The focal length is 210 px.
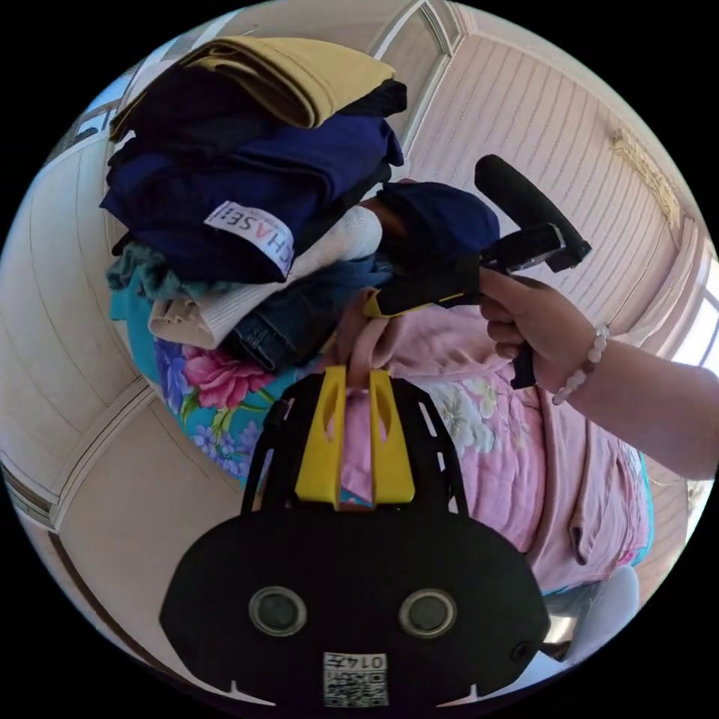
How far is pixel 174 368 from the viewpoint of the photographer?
20.8 centimetres

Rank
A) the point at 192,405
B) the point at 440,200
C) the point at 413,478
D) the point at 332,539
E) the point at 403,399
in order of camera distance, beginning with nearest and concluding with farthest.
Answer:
1. the point at 332,539
2. the point at 413,478
3. the point at 403,399
4. the point at 192,405
5. the point at 440,200

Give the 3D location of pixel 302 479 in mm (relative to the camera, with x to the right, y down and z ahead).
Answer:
(-20, 38, 63)

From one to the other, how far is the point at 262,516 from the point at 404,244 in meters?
0.429

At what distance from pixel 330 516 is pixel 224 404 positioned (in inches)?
8.55

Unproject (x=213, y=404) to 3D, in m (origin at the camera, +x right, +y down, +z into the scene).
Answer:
(-0.172, 0.043, 0.206)

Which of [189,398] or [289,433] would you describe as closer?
[289,433]

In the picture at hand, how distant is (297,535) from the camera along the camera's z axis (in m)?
0.044

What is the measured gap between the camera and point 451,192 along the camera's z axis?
12.24 inches

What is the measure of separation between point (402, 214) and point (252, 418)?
1.372 feet

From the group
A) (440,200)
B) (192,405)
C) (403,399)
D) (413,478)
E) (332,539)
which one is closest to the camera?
(332,539)

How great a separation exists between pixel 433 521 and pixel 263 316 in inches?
8.29

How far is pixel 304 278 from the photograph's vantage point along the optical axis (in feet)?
0.717

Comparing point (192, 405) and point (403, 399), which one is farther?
point (192, 405)

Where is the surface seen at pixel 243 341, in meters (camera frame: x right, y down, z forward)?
(-0.115, -0.025, 0.186)

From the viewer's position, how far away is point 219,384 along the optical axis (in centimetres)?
21.2

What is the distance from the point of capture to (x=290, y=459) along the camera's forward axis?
0.069 m

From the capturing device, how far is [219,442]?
7.78 inches

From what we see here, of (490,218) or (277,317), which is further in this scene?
(490,218)

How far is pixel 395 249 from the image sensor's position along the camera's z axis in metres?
0.370

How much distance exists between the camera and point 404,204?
0.326 m

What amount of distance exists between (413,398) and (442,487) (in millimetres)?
45
